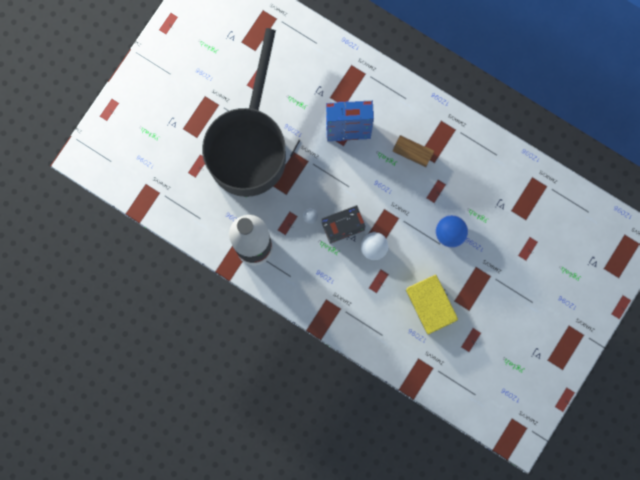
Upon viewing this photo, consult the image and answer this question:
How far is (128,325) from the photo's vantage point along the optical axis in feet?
10.149

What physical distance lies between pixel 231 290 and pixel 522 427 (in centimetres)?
101.8

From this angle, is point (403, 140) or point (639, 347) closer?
point (403, 140)

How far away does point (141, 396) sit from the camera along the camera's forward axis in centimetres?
306.7

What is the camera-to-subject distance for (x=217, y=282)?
3.109 meters

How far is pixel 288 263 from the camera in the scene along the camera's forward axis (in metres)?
2.409

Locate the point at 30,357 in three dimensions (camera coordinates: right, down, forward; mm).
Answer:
(-770, 312, 3083)

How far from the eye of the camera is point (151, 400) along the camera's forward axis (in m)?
3.066

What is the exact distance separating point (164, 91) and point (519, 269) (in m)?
0.836

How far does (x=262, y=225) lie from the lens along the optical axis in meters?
2.216

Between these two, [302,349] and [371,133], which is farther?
[302,349]

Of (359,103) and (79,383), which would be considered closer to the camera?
(359,103)

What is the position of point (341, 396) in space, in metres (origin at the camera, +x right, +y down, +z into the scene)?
(0.057, 0.414, 3.066)

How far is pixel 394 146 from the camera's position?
241.8 cm

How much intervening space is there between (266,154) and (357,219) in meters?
0.248

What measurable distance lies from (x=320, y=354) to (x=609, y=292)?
928 mm

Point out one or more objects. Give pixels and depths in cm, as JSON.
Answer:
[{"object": "pot", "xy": [247, 141], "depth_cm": 244.1}]

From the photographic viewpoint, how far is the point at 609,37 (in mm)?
2523
